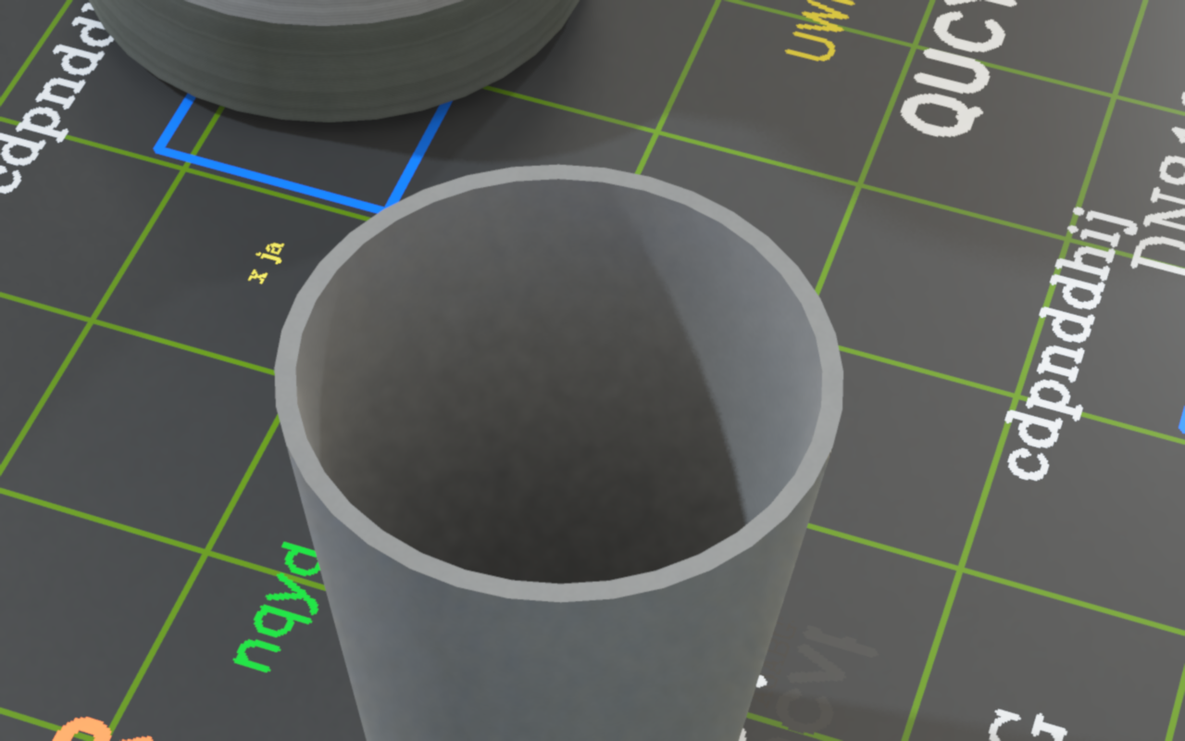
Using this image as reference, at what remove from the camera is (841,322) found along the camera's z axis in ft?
1.865

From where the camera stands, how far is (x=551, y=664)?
40.0 cm

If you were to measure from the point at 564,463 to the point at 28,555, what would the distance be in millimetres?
112

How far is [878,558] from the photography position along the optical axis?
0.532 m

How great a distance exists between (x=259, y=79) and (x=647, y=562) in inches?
6.15

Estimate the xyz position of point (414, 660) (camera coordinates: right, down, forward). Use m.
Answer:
(-0.025, 0.041, 0.412)

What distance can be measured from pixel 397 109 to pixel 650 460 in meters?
0.150

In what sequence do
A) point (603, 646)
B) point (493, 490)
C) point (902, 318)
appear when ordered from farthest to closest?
point (902, 318)
point (493, 490)
point (603, 646)

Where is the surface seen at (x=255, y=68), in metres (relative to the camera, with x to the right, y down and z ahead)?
(-0.068, -0.061, 0.586)

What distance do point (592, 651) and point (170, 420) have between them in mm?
173

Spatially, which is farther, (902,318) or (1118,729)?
(902,318)

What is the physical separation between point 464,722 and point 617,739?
23mm

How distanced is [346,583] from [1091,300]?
0.709 ft

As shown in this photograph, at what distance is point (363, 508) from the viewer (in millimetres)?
454

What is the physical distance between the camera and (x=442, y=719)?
1.385 feet

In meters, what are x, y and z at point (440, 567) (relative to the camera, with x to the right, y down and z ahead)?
(-0.020, 0.026, 0.389)

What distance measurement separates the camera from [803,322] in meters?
0.421

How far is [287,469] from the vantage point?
21.33 inches

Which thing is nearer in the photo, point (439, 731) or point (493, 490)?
point (439, 731)

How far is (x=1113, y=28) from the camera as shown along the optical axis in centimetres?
62.4

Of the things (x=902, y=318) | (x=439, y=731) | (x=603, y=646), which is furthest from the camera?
(x=902, y=318)

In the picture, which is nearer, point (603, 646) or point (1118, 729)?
point (603, 646)

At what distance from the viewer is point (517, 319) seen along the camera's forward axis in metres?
0.454
